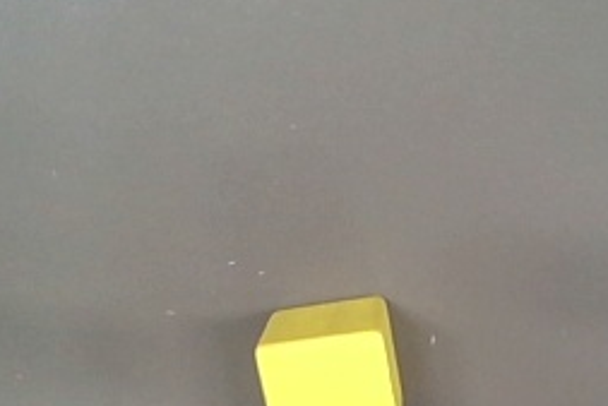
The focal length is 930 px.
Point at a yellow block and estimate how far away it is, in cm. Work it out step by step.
Pixel: (328, 368)
Edge pixels: (263, 390), (398, 370)
Span in the image = √((398 - 263)² + (390 - 370)²) = 136 px
Physical span ≈ 5.2 cm
Distance from the camera = focal length × physical span / span in the image = 930 × 5.2 / 136 = 35.6 cm
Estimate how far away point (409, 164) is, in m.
0.376
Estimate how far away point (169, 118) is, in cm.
37.5
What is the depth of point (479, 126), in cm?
37.1
